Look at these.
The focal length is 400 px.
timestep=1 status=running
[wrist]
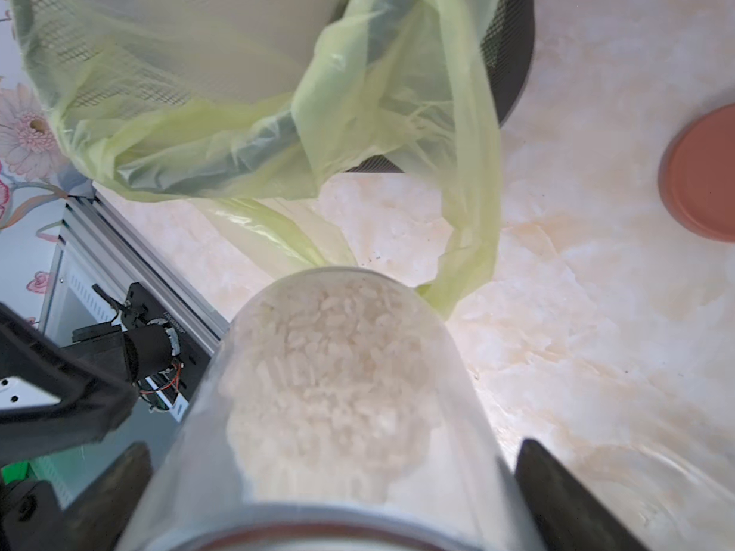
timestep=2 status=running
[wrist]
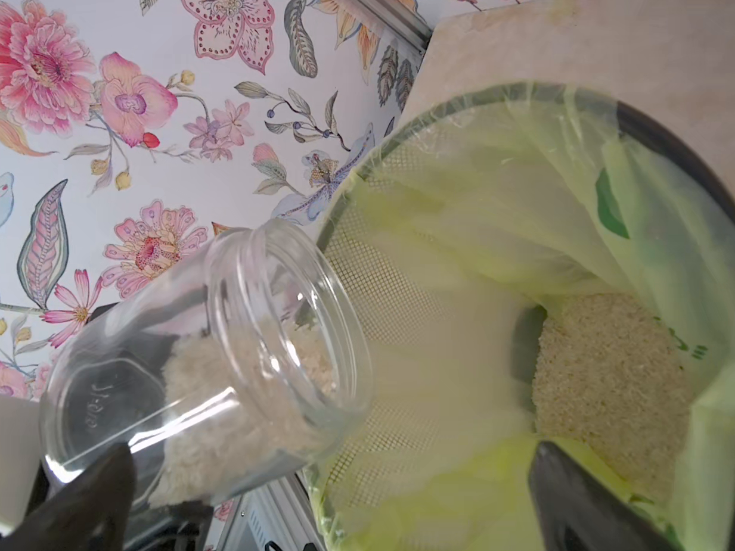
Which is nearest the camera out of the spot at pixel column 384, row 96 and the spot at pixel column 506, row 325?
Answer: spot at pixel column 506, row 325
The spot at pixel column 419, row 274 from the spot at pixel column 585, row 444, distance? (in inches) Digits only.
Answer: 7.6
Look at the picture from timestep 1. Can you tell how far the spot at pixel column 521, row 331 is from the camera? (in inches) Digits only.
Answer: 13.7
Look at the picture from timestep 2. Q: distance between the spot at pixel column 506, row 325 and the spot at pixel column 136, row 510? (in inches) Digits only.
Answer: 12.4
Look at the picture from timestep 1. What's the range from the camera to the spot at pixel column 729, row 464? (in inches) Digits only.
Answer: 12.0
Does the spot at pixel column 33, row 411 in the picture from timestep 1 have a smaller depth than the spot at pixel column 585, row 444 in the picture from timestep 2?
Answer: yes
